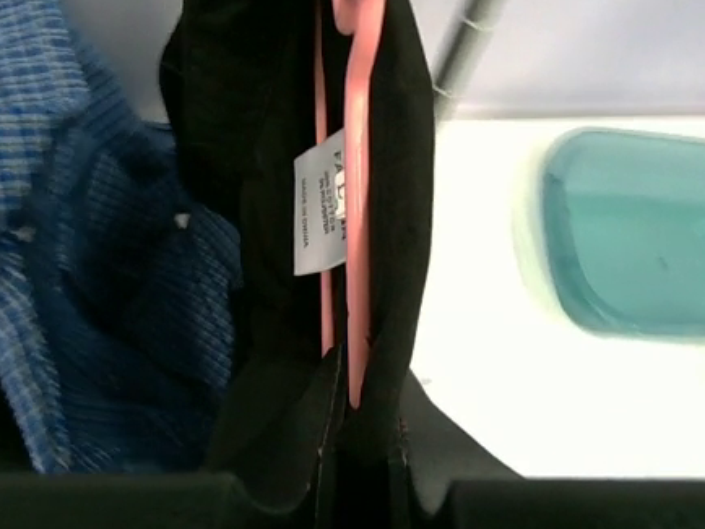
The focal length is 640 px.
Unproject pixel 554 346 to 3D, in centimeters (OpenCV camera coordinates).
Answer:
(22.0, 8.9, 67.8)

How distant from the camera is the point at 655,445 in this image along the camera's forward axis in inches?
25.48

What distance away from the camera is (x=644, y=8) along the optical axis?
2.326 feet

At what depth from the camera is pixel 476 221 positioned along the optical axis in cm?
73.4

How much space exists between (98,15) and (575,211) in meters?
0.561

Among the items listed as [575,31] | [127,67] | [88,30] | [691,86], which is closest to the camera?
[88,30]

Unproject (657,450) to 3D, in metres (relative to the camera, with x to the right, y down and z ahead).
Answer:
(0.320, 0.196, 0.646)

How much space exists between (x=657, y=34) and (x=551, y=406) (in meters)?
0.469

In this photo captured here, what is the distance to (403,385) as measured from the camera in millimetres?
109

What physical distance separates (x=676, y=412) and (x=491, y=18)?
0.491 metres

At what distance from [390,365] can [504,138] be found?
2.427 ft

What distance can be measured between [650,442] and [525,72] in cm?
45.7

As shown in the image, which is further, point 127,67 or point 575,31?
point 575,31

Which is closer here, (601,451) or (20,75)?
(20,75)

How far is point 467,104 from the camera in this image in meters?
0.815

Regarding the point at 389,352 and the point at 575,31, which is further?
the point at 575,31

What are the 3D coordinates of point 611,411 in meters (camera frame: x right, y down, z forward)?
(0.275, 0.156, 0.656)

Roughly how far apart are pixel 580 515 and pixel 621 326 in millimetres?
638

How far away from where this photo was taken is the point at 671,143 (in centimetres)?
75.4

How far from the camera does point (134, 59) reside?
65.0 centimetres

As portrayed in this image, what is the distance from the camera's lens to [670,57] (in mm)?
798

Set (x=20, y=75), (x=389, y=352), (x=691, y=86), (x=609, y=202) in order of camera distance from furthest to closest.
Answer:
(x=691, y=86) > (x=609, y=202) > (x=20, y=75) > (x=389, y=352)

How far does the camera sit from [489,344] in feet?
2.183
